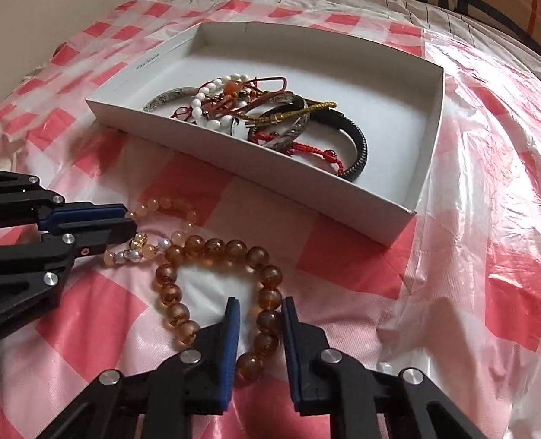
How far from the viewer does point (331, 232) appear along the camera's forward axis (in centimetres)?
14.0

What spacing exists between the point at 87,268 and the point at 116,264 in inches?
0.89

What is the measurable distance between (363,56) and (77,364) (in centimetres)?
32.2

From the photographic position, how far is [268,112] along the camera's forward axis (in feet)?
0.590

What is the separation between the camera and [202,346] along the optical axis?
0.260ft

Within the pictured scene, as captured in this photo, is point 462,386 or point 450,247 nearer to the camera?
point 462,386

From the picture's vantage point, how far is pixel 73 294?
0.391 ft

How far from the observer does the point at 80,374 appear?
0.296ft

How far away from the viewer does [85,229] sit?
120 mm

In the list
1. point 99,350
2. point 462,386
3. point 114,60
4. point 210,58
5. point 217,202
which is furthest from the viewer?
point 114,60

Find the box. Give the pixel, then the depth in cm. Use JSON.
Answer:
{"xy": [389, 207], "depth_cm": 11.0}

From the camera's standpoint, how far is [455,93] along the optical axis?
197 millimetres

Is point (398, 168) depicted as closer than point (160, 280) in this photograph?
No

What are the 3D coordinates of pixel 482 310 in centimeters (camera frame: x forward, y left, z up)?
(9.3, -10.4, -4.1)

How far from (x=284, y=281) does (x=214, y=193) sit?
6.8 cm

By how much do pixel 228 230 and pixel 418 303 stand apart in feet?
0.343

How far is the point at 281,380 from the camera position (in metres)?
0.099

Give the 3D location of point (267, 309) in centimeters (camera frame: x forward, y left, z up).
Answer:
(11.8, 0.1, -4.2)

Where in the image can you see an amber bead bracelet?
[215,250]
